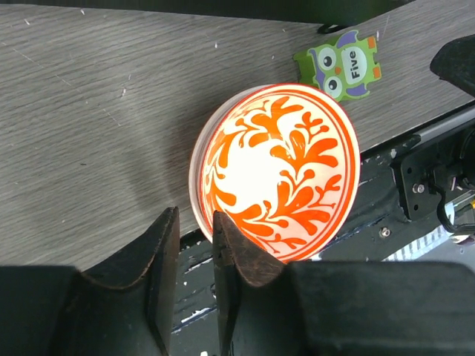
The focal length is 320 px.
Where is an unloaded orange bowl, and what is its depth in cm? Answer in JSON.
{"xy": [274, 170], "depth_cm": 23.9}
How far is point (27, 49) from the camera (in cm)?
20.1
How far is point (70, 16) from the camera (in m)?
0.21
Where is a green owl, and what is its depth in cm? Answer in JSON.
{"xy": [340, 68], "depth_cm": 25.8}
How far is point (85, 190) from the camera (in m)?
0.23
